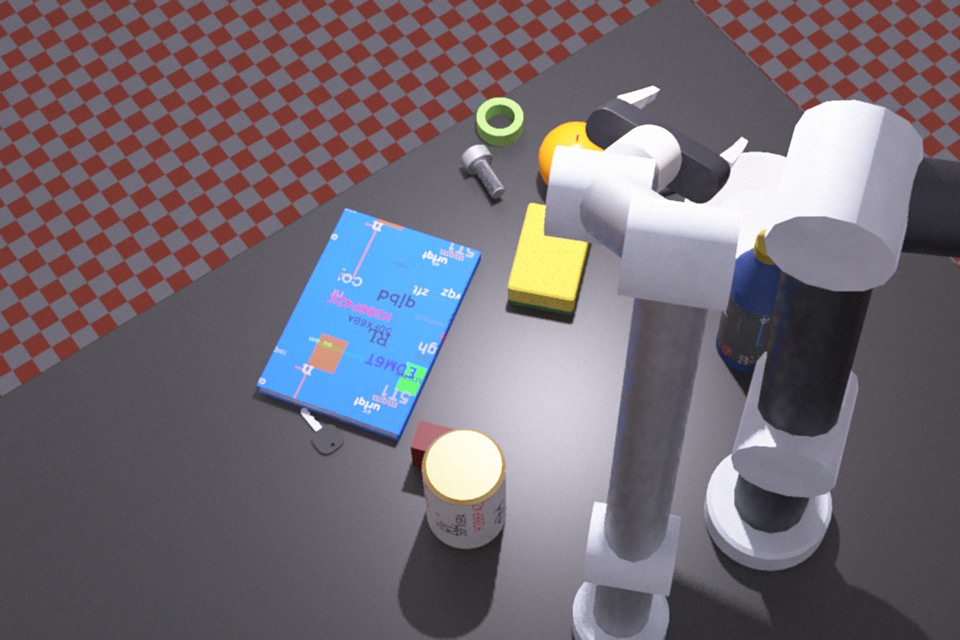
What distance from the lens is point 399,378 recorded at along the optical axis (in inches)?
66.36

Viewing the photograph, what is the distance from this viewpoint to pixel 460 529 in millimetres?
1570

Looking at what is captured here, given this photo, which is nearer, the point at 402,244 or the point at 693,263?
the point at 693,263

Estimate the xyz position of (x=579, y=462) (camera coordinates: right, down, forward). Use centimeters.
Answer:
(9.4, 13.5, 165.6)

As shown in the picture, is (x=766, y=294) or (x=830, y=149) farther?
(x=766, y=294)

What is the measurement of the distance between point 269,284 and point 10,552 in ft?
1.190

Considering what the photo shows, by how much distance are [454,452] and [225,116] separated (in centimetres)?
141.0

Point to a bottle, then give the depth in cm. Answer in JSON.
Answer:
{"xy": [749, 308], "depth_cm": 159.7}

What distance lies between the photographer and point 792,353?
129.7 centimetres

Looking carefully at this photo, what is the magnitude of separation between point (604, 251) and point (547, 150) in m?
0.117

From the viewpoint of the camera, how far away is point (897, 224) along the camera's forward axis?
1.125 metres

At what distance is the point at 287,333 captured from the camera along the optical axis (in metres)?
1.711

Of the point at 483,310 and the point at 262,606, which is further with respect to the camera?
the point at 483,310

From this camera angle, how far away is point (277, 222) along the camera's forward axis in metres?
2.722

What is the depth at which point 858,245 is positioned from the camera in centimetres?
112.2

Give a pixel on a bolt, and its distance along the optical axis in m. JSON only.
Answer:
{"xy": [481, 167], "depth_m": 1.795}

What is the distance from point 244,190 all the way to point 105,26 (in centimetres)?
41.5

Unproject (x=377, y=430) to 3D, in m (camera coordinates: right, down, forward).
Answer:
(-0.098, 0.106, 1.672)

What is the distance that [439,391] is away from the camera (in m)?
1.694
